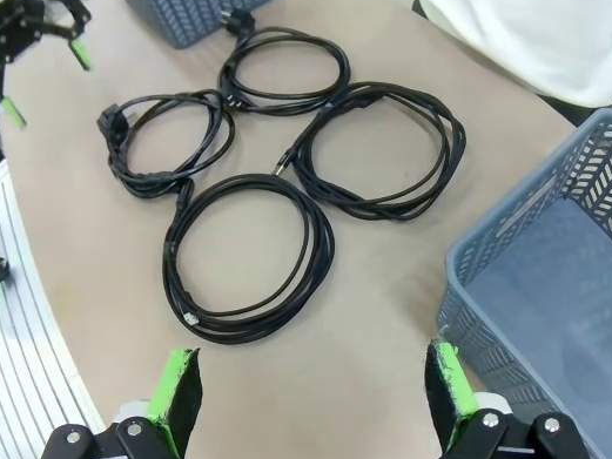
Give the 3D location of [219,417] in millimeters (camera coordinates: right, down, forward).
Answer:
(-77, 165, 345)

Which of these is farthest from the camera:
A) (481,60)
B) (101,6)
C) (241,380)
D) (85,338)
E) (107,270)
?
(101,6)

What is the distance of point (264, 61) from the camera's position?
52.5 cm

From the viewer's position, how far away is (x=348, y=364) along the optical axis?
1.149ft

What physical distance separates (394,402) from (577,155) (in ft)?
0.853

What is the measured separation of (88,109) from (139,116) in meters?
0.101

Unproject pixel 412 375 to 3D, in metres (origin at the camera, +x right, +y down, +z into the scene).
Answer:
(0.090, 0.123, 0.338)

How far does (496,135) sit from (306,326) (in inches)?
11.39

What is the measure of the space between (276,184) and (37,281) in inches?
18.42

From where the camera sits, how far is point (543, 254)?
360mm

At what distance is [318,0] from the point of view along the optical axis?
57.3 cm

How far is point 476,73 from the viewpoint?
0.471 meters

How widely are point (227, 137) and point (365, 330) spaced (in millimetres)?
260

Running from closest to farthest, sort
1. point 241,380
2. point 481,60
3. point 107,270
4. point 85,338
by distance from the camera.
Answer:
point 241,380 < point 85,338 < point 107,270 < point 481,60

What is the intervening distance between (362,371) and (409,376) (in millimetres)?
40

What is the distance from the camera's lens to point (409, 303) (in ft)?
1.199

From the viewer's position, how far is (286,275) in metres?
0.394

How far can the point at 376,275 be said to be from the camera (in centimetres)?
38.2

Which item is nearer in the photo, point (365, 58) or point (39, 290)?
point (365, 58)

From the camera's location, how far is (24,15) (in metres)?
0.303

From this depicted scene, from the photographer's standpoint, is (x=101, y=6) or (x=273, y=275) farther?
(x=101, y=6)

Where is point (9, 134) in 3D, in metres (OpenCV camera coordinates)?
(-0.479, -0.155, 0.558)

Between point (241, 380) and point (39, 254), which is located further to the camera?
point (39, 254)
